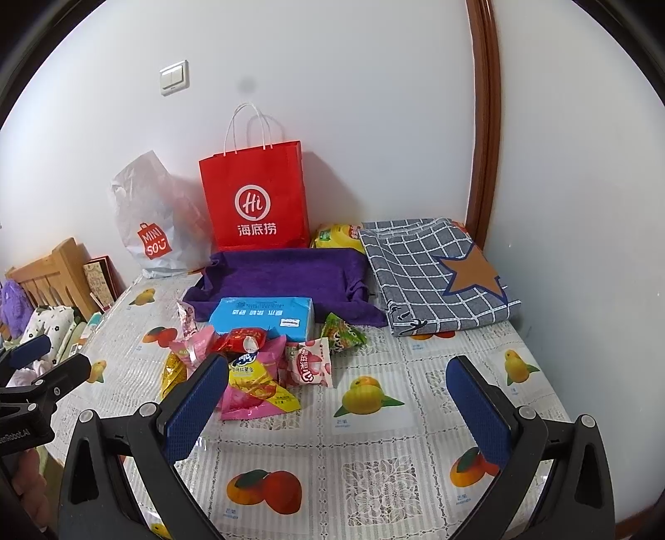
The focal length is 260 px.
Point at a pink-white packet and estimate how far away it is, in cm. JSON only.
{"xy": [313, 365], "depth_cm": 32.2}
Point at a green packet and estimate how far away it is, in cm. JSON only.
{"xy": [342, 334], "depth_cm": 35.7}
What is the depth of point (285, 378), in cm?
31.5
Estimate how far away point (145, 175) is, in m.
0.410
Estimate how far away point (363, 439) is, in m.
0.250
